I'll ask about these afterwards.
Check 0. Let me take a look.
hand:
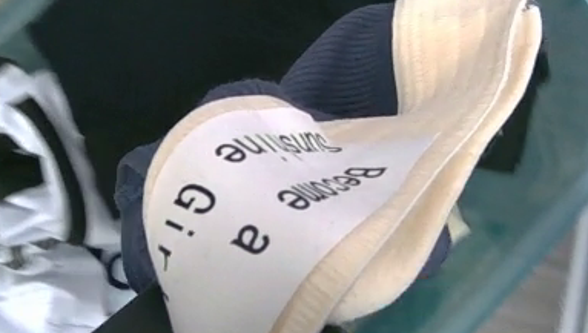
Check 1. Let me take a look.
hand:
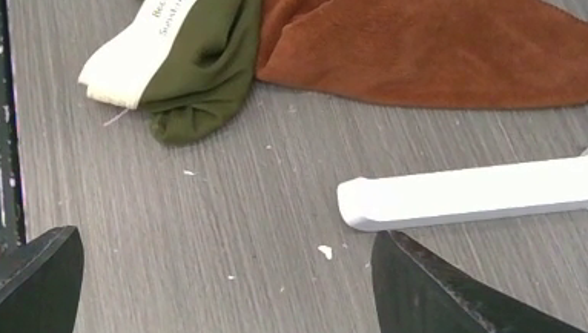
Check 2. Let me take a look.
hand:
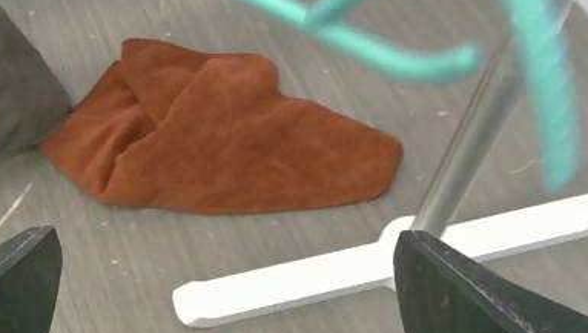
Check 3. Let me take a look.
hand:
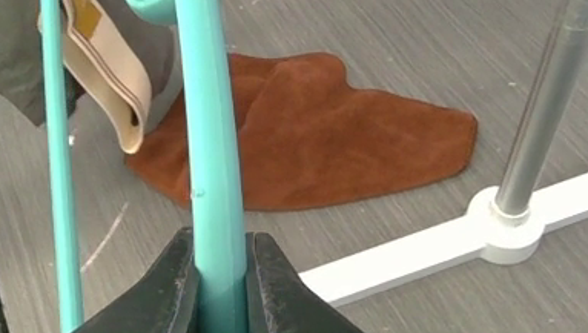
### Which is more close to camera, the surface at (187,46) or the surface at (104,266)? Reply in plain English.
The surface at (187,46) is closer.

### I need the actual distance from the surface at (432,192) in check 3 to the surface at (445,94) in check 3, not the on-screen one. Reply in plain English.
Around 10.7 cm, point to point.

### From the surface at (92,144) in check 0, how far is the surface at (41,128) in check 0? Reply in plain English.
I get 2.2 cm.

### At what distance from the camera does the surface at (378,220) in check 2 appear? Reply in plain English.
The camera is 55.1 cm from the surface at (378,220) in check 2.

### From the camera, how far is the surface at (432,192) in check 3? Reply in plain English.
Looks like 57.1 cm.

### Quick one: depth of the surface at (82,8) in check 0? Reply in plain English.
Approximately 27.0 cm.

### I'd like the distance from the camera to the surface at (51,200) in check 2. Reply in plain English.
Its depth is about 52.9 cm.

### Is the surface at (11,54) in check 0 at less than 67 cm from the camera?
yes

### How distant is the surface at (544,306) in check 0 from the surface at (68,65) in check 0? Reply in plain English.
approx 32.5 cm

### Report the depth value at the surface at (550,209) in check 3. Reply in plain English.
The camera is 53.7 cm from the surface at (550,209) in check 3.

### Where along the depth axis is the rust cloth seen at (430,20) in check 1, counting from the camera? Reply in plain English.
46.4 cm or so.

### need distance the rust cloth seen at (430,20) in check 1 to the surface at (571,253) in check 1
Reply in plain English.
It comes to 17.8 cm.

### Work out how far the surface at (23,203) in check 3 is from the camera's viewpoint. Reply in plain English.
58.4 cm from the camera.

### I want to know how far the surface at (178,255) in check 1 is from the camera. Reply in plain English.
Looks like 42.7 cm.

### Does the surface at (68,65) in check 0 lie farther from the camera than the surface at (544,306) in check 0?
no

